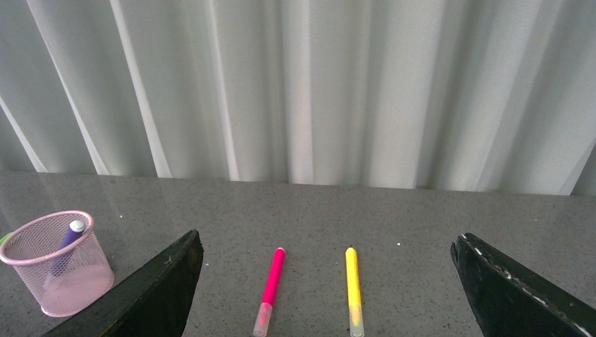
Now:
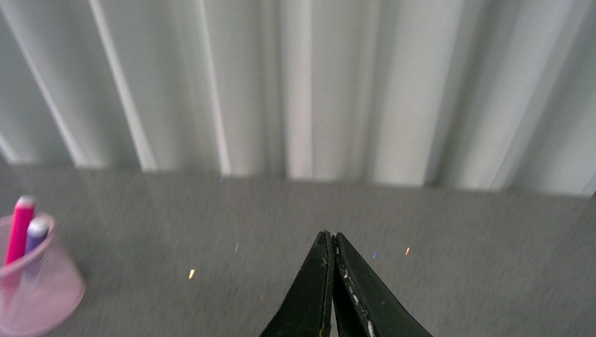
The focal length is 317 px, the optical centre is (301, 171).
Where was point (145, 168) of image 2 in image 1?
[160, 177]
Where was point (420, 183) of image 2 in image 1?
[412, 186]
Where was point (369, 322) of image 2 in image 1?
on the gripper
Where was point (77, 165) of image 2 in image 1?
[99, 174]
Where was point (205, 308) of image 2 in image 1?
[219, 293]
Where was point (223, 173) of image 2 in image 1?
[232, 180]
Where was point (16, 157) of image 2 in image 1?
[43, 167]
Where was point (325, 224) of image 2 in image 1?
[324, 222]
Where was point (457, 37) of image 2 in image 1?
[437, 55]
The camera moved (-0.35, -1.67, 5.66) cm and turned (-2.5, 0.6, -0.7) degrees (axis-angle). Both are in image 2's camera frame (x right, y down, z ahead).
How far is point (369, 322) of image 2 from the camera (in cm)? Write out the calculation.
Match in image 1: it moves with the camera, so can't triangulate
Estimated depth ≈ 6.3 cm
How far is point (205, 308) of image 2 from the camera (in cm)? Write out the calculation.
Match in image 1: (219, 293)
Lens distortion: small
Without the rotation = (219, 293) rotated by (2.5, -0.6, 0.7) degrees = (215, 277)
Parallax in y = 277 - 308 = -31 px
Pixels from centre = 277 - 171 = 106 px
Depth = (focal length * move down - pixels from centre * move ahead) / parallax = (317 * (-1.67) - 106 * 5.66) / (-31) = (-529.39 - 599.96) / (-31) = -1129.35 / (-31) = 36.4 cm
